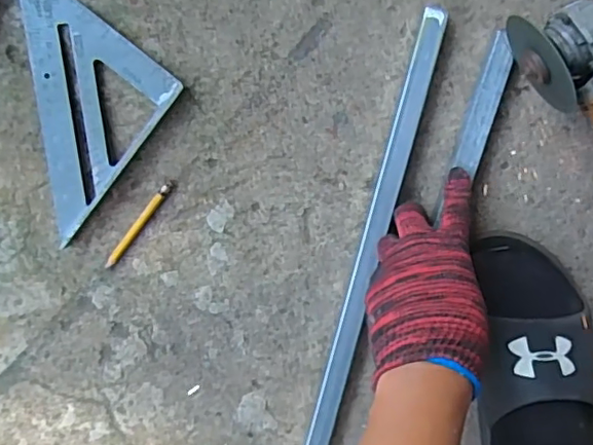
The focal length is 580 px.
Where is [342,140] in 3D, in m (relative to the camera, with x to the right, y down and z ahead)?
(0.041, -0.073, 0.505)

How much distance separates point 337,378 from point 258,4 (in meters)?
0.34

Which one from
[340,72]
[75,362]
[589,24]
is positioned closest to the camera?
[589,24]

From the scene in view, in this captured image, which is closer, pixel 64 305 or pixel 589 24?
pixel 589 24

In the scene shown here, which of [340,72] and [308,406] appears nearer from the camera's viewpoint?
[340,72]

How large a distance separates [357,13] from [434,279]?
23.1 centimetres

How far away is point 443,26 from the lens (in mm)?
464

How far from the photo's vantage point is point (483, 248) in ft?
1.63

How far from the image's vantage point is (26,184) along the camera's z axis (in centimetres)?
51.4

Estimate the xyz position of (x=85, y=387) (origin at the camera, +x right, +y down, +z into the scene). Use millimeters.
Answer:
(-197, 154, 551)

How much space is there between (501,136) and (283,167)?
19.3 cm

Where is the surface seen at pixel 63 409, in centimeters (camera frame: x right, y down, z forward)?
(-21.9, 17.5, 55.6)

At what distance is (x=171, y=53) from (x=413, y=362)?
318 mm

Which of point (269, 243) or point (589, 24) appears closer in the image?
point (589, 24)

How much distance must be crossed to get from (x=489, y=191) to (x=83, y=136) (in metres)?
0.36

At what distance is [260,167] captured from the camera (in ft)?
1.68

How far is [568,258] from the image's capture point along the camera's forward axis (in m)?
0.52

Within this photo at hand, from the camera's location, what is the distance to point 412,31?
483 mm

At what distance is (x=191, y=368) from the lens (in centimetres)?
54.8

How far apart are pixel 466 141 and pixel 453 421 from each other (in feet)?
0.75

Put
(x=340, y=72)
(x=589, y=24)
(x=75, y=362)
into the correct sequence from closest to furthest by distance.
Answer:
(x=589, y=24) < (x=340, y=72) < (x=75, y=362)

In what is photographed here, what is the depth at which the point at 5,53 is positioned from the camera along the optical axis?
49.0 centimetres

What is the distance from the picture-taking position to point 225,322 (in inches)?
21.28
